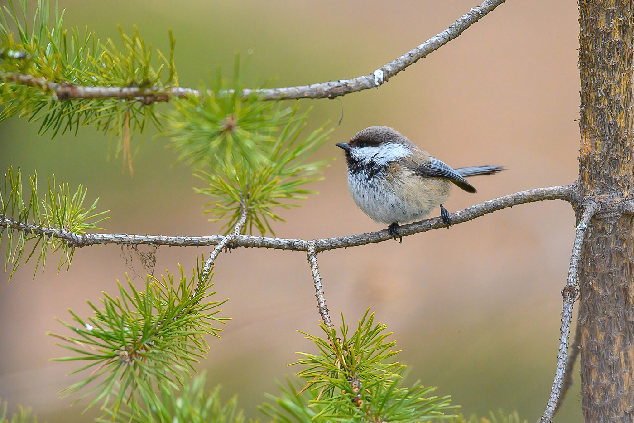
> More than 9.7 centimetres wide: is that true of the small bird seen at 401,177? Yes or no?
no
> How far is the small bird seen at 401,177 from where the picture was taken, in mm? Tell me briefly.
The depth of the small bird seen at 401,177 is 373 millimetres.
